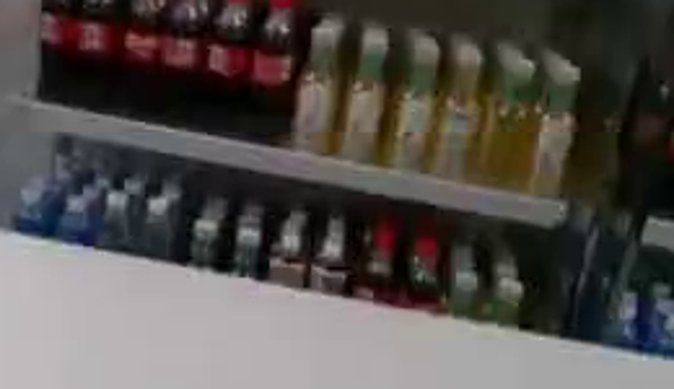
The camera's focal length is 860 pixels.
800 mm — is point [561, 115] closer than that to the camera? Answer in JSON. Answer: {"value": false}
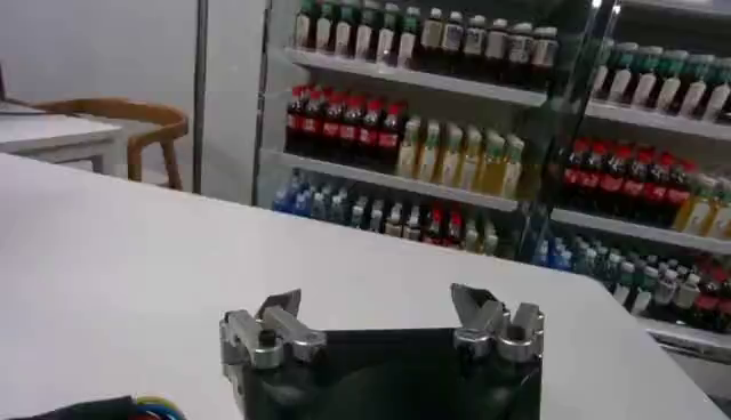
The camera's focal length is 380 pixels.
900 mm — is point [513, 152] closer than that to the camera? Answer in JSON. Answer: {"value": false}
